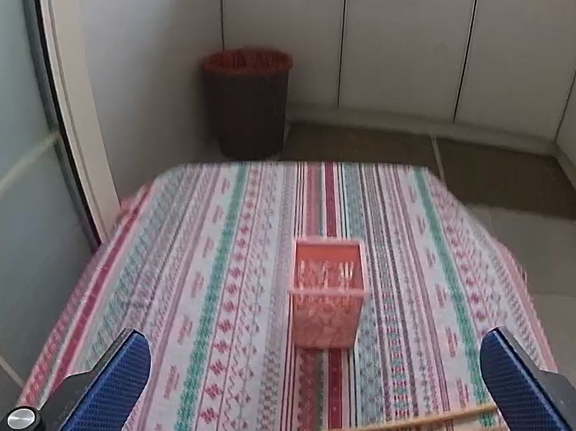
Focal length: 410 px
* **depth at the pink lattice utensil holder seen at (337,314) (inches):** 15.6
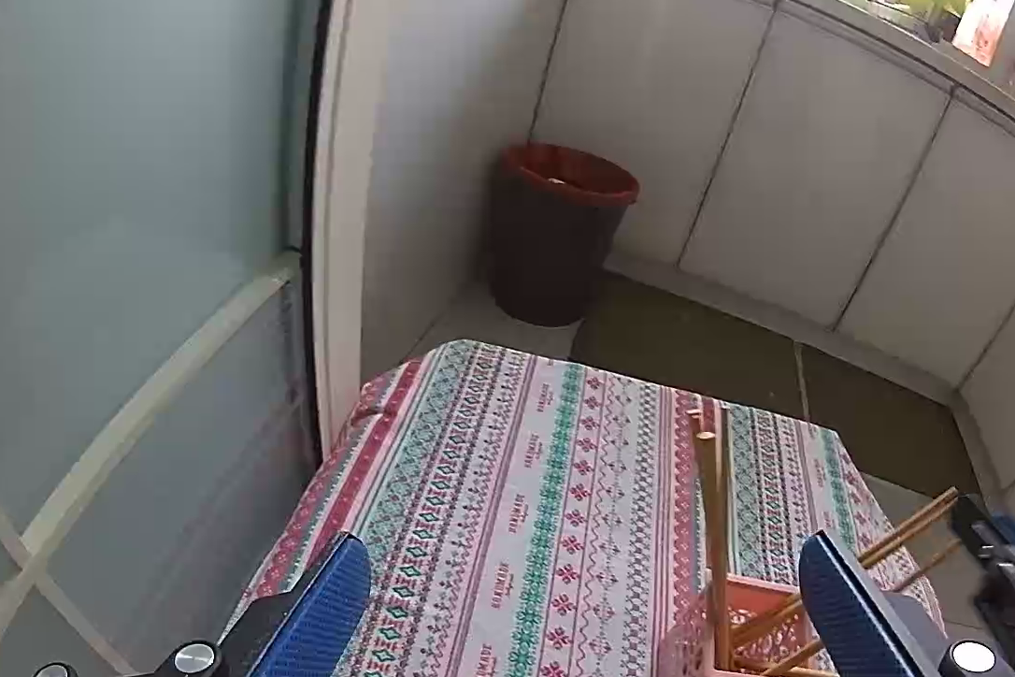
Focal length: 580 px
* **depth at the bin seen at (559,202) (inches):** 37.6
